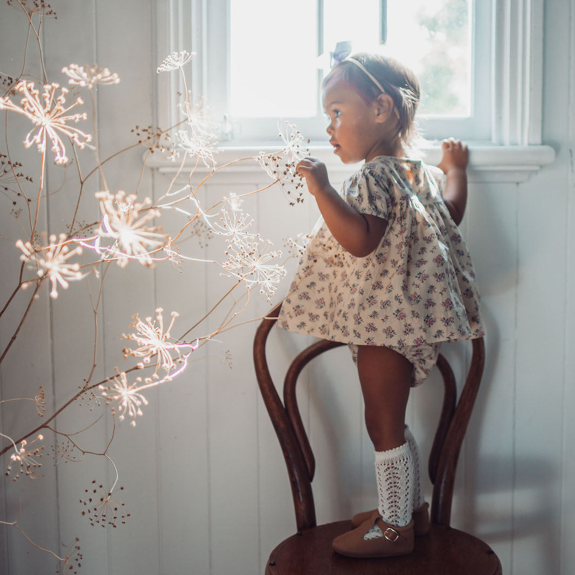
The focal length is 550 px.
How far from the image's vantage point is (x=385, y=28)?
1.25 m

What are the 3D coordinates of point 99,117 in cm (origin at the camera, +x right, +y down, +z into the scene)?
(-39, -36, 116)

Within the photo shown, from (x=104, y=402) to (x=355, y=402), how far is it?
0.54m

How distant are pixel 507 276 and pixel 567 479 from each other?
47 centimetres

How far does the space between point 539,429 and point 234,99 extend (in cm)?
101

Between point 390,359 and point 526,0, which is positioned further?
point 526,0

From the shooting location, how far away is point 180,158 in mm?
1130

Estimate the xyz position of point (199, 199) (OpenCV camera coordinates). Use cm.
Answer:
(-19, -19, 117)

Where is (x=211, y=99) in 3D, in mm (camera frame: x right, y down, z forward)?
(-166, -410, 1211)

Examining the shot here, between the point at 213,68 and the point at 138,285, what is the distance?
20.0 inches

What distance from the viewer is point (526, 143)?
1163mm

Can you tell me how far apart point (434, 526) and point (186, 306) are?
0.66 meters

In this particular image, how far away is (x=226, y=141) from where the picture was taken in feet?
4.00

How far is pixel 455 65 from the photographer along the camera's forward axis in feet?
4.17

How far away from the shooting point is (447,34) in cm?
127

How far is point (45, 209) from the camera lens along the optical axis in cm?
117

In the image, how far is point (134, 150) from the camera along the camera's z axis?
1.17 m

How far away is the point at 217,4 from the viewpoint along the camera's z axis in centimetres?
121

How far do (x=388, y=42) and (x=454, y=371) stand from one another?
0.75 metres

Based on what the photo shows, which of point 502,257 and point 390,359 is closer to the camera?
point 390,359

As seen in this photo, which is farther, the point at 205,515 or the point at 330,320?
the point at 205,515
